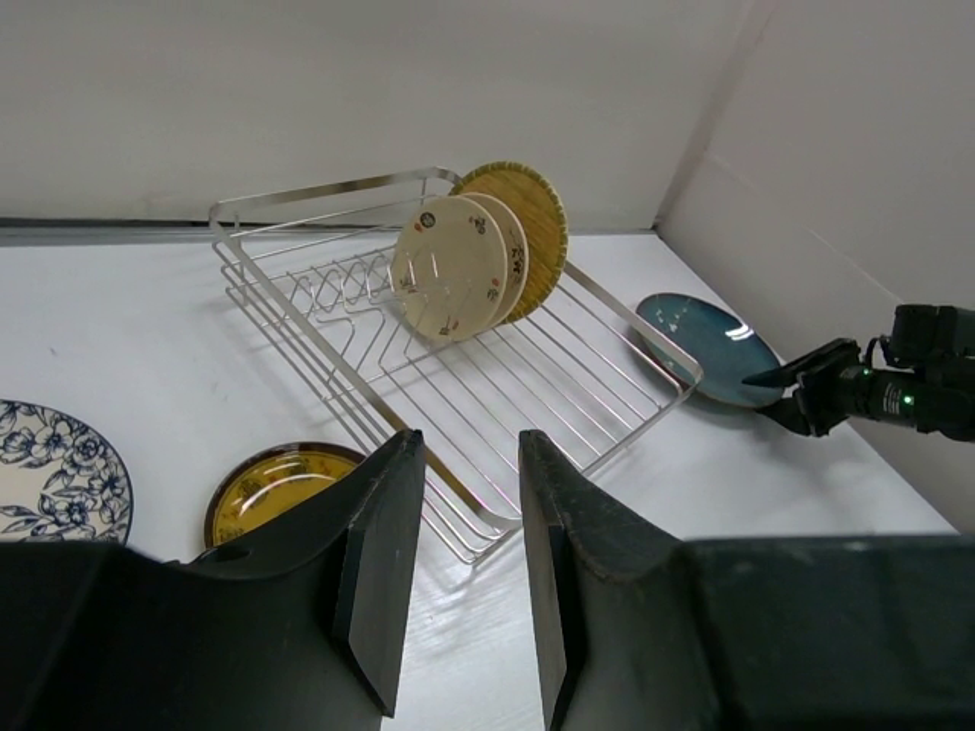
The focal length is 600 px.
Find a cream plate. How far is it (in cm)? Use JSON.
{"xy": [448, 270], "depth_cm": 62.8}
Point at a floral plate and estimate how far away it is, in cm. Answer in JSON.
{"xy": [66, 491], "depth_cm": 41.5}
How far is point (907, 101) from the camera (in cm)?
72.8
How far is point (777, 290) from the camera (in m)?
0.912
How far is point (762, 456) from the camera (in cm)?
69.5
